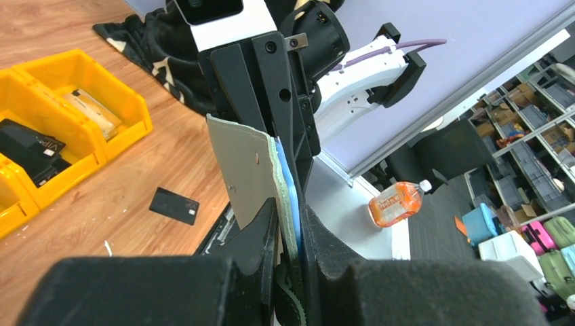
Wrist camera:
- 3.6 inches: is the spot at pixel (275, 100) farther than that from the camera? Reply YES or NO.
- YES
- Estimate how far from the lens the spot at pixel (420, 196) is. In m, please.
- about 0.870 metres
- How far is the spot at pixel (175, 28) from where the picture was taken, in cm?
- about 65.4 centimetres
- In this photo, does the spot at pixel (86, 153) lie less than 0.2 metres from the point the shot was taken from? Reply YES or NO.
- NO
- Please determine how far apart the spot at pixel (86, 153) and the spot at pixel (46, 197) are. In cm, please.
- about 9.9 centimetres
